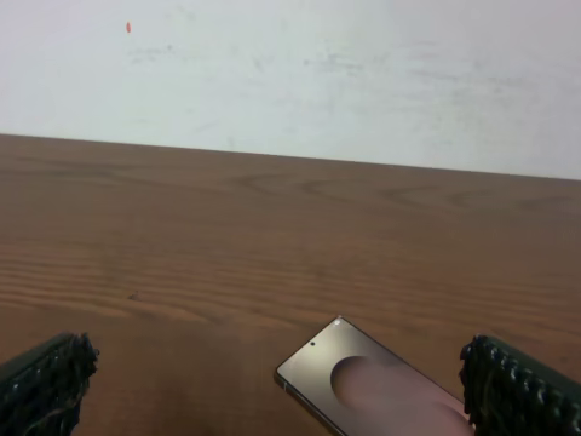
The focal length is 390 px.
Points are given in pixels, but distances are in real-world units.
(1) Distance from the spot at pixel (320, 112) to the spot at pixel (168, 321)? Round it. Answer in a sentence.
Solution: I get 16 inches.
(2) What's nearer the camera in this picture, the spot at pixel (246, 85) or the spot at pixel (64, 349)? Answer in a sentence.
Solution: The spot at pixel (64, 349) is closer to the camera.
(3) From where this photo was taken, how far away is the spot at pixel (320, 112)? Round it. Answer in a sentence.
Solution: It's roughly 23 inches from the lens.
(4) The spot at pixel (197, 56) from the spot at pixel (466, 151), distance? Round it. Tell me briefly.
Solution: Somewhere around 17 inches.
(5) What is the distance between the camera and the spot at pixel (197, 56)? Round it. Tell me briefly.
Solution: Around 21 inches.
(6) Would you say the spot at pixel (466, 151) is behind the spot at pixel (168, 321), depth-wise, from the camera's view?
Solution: yes
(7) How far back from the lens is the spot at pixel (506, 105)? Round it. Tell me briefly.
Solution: 24 inches from the camera.
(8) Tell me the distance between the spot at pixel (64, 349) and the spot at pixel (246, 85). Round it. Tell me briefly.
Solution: About 21 inches, straight-line.
